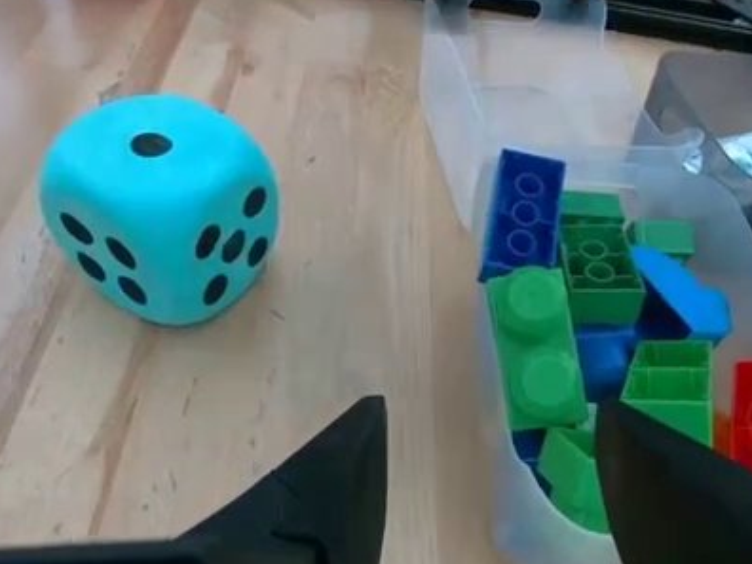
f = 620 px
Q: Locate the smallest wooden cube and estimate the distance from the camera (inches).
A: The camera can't see the smallest wooden cube from here.
Q: Set the gripper width for the cyan dotted cube: how wide is it in inches?
A: 4.0 inches or so.
